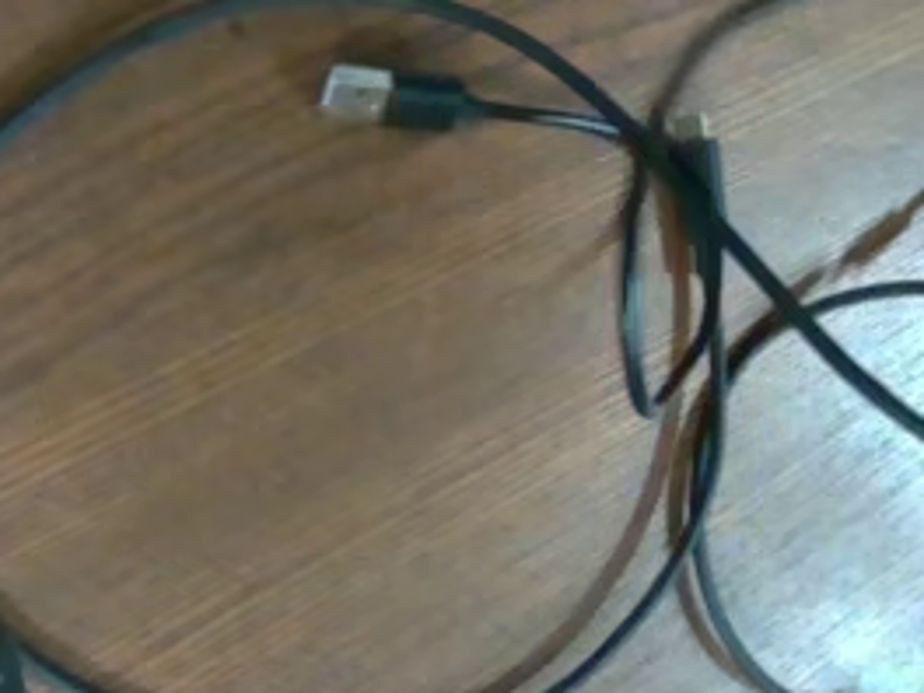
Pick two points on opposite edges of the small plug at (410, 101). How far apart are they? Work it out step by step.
True size ≈ 3.4 cm
Edge pixels: (325, 90), (477, 111)
Size in the image = √((477 - 325)² + (111 - 90)²) = 153 px
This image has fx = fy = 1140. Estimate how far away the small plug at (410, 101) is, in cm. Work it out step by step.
Distance from the camera = focal length · true size / size in the image = 1140 · 3.4 / 153 = 25.3 cm
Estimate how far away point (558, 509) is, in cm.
27.5
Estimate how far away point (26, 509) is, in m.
0.224
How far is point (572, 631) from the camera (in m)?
0.278
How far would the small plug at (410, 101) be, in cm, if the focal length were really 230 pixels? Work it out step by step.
Distance from the camera = focal length · true size / size in the image = 230 · 3.4 / 153 = 5.1 cm
